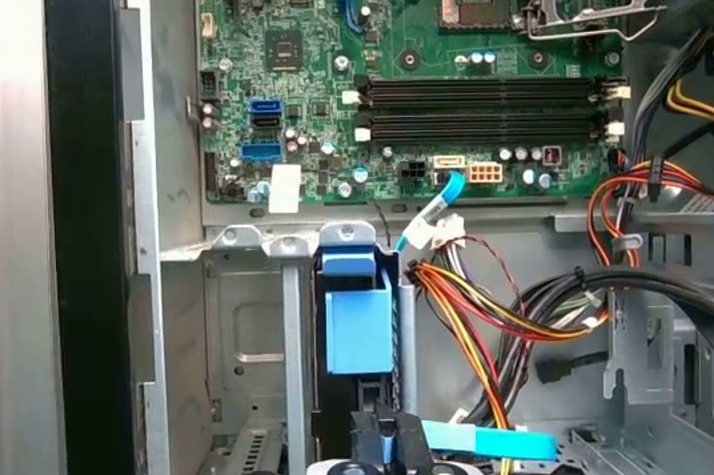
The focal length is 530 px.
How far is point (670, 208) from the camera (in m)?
0.291
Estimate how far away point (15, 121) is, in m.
0.315
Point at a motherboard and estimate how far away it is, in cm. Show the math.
Location: (369, 61)
Edges: (201, 56), (621, 56)
Size in pixels = 621 - 201 = 420 px
Physical size ≈ 24.1 cm
Depth = focal length × physical size / size in pixels = 530 × 24.1 / 420 = 30.4 cm
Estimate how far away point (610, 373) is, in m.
0.267
